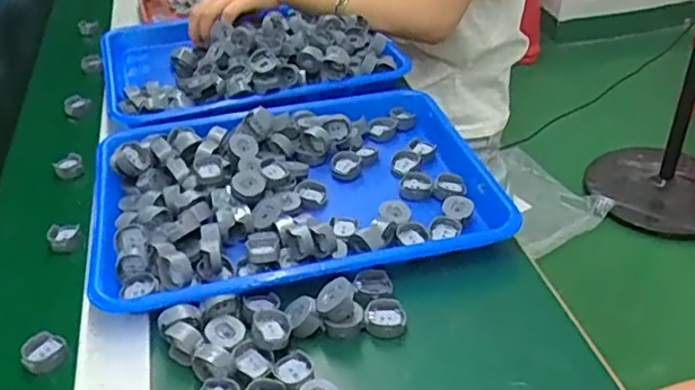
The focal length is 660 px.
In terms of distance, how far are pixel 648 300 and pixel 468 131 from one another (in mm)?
882

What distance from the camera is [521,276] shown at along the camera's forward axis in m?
0.508

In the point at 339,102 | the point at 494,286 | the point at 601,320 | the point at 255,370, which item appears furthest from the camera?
the point at 601,320

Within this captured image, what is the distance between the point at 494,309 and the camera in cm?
48.7

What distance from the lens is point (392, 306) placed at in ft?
1.559

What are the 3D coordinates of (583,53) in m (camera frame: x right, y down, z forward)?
(0.863, -0.517, 2.420)

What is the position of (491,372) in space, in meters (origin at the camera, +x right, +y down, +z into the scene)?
(0.096, 0.118, 0.441)

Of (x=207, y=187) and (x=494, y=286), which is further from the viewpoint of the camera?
(x=207, y=187)

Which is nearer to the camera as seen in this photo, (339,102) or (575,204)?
(339,102)

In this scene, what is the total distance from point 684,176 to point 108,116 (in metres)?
1.528

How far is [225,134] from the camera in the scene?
619mm

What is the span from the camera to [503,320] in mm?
479

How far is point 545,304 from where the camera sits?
48.9 cm

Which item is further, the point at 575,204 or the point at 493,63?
the point at 575,204

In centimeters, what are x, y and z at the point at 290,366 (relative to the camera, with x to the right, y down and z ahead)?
(-3.8, 11.3, 43.7)

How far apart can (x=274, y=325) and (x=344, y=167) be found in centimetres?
19.4

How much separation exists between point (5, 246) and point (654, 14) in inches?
95.36

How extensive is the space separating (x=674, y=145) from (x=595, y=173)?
0.213 metres

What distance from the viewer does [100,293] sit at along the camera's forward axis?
0.463 meters

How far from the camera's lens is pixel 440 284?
50.4 cm

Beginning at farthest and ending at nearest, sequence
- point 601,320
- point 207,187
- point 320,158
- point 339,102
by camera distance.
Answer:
point 601,320
point 339,102
point 320,158
point 207,187

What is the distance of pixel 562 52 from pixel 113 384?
2299 mm

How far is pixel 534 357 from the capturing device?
0.450m
